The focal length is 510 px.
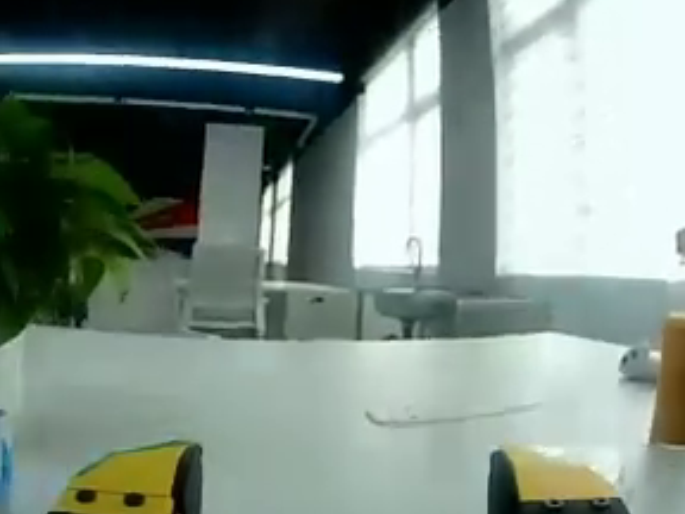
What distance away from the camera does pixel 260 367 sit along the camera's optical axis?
829mm

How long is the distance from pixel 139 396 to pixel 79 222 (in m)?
0.266

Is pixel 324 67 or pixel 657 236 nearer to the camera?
pixel 657 236

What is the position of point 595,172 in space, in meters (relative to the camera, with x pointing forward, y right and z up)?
(1.722, 0.965, 0.311)

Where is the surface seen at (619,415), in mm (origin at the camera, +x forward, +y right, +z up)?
(535, 344, -200)

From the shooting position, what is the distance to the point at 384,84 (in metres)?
4.033

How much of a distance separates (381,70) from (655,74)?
9.745 feet

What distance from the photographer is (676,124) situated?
134.0 centimetres

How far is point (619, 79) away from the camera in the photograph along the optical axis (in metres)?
1.584

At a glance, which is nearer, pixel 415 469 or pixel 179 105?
pixel 415 469

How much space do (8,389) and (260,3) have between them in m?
3.328

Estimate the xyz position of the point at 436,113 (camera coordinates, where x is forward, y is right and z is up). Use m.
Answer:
(3.103, 0.608, 0.921)

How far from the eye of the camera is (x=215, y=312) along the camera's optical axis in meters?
2.887

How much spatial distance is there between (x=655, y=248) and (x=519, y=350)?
773 millimetres

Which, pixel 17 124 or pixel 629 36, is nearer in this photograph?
pixel 17 124

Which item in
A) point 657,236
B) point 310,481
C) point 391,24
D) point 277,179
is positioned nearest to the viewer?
point 310,481

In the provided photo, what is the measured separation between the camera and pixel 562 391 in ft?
2.191

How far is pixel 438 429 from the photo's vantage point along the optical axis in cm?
52.2

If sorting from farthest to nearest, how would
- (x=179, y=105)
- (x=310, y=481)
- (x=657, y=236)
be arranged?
(x=179, y=105)
(x=657, y=236)
(x=310, y=481)

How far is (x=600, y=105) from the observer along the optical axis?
5.544 ft

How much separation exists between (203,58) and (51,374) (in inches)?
147.82

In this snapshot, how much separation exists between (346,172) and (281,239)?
1525 millimetres

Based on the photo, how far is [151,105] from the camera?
494.9 centimetres
